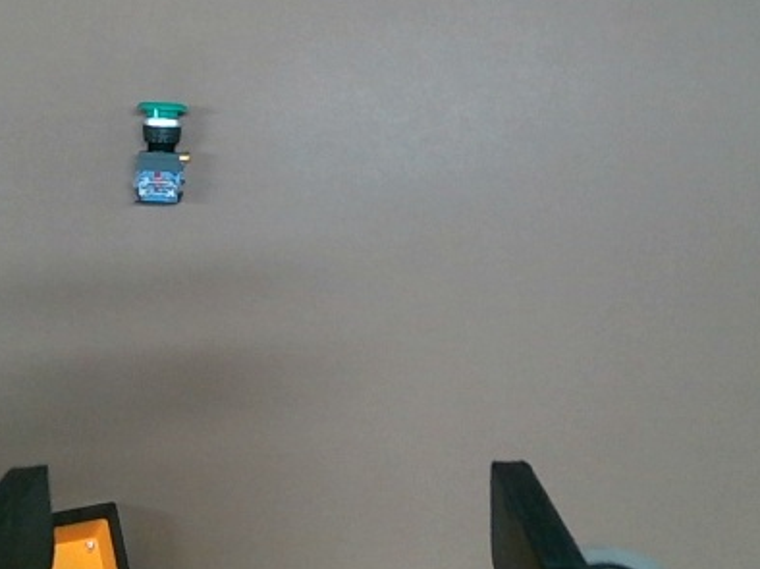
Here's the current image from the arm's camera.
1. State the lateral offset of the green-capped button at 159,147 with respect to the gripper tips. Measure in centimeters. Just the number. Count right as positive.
-11.0
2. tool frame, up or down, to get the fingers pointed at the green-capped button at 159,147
up
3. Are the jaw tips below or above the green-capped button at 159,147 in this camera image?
below
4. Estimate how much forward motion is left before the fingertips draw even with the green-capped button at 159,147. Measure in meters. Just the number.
0.425
